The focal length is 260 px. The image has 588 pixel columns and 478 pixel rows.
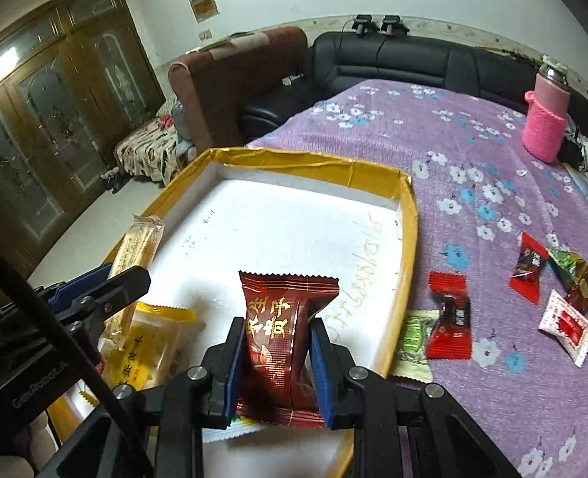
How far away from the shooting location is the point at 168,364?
0.459ft

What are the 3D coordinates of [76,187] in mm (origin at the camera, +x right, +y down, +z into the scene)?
(-2227, -596, 1902)

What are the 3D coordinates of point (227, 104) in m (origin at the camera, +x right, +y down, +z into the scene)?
(-0.323, -0.686, 1.131)

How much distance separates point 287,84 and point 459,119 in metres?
1.209

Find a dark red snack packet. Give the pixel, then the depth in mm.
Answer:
[280, 322], 103 mm

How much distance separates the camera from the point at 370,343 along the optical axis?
151 mm

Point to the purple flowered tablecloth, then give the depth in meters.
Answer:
(467, 152), 0.284 meters

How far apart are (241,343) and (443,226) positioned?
204 millimetres

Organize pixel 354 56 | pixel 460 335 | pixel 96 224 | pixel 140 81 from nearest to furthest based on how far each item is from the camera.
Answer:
pixel 460 335 → pixel 354 56 → pixel 96 224 → pixel 140 81

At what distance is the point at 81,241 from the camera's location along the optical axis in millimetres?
1648

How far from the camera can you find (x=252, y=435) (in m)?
0.119

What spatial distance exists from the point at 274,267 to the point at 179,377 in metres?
0.138

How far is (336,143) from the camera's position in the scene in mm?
290

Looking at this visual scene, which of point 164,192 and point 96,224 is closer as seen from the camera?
point 164,192

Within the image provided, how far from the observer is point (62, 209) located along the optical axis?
181.0 cm

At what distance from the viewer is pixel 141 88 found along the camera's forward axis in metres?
2.149

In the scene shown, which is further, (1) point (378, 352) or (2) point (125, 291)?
(1) point (378, 352)

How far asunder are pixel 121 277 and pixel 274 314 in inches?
3.48

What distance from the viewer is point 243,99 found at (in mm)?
1190

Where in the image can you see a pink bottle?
(546, 115)
